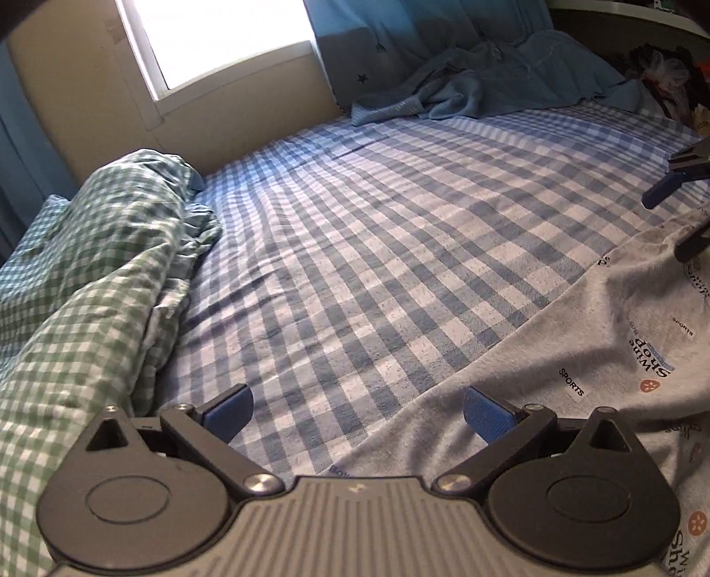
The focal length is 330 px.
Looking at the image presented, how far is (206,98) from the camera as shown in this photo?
71.5 centimetres

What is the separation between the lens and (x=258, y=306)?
13.18 inches

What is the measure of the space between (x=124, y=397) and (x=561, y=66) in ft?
4.22

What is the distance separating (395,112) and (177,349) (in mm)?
731

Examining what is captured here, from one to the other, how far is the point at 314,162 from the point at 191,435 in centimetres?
64.2

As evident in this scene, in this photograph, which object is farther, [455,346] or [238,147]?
[238,147]

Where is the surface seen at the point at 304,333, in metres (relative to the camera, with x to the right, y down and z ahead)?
(-0.048, 0.023, 0.292)

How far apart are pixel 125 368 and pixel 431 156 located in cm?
52.7

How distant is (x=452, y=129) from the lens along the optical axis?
598 millimetres

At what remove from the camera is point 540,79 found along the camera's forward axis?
711 mm

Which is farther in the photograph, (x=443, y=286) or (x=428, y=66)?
(x=428, y=66)

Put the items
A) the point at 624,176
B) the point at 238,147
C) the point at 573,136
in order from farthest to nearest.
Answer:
1. the point at 238,147
2. the point at 573,136
3. the point at 624,176

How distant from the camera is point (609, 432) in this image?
0.230 ft

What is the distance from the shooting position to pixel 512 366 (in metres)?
0.21

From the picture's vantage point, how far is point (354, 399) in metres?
0.23

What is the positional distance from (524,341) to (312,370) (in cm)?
16.8

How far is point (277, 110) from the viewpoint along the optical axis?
81.7 centimetres

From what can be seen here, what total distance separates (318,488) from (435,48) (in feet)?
4.08

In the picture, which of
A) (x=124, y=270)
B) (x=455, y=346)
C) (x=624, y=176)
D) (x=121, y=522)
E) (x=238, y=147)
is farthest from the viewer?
(x=238, y=147)

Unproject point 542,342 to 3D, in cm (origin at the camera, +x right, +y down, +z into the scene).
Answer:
(13.9, 2.6, 21.9)

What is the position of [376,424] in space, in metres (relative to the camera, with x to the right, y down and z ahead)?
(0.012, 0.080, 0.215)

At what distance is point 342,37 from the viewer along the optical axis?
737 millimetres

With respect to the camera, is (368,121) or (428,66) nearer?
(368,121)
